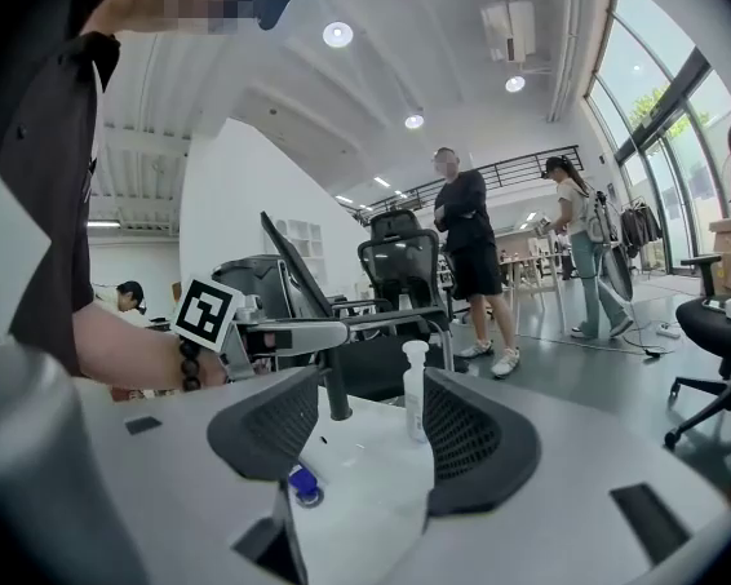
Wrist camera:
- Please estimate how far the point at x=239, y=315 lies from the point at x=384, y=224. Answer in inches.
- ~41.7 in
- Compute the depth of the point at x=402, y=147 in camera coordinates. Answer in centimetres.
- ~515.7 cm
